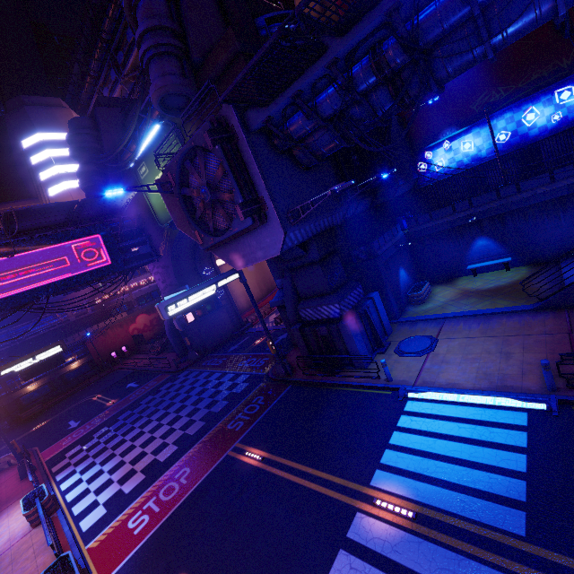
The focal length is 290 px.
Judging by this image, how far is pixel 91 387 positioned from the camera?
36781 mm

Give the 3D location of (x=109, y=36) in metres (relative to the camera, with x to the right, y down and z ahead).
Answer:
(-26.46, -37.45, 42.88)

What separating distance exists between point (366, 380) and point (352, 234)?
35.1 feet

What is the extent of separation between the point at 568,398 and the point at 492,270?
13004 millimetres

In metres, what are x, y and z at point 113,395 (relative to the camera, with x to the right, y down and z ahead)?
(-17.79, 11.08, 29.42)

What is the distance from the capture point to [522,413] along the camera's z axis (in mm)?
9102

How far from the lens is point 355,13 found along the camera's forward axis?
25.7 ft

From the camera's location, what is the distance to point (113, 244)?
25.5m

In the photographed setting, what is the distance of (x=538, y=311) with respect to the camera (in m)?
13.4

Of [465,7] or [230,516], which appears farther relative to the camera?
[230,516]

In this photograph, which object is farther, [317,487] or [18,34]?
[18,34]

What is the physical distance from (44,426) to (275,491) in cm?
3114

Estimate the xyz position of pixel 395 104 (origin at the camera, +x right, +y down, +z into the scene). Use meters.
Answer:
(3.73, -6.24, 9.81)

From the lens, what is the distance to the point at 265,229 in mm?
12289

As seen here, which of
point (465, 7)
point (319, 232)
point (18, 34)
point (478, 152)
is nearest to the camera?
point (465, 7)

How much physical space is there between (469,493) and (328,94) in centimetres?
1289

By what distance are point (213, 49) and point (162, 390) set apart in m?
24.6

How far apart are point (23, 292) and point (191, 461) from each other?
60.4ft

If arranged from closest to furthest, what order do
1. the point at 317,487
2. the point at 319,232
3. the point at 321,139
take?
1. the point at 317,487
2. the point at 321,139
3. the point at 319,232

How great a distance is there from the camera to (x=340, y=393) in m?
14.0

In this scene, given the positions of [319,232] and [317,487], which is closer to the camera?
[317,487]

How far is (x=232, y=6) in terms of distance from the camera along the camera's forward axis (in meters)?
17.5

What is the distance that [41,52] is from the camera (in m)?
62.4
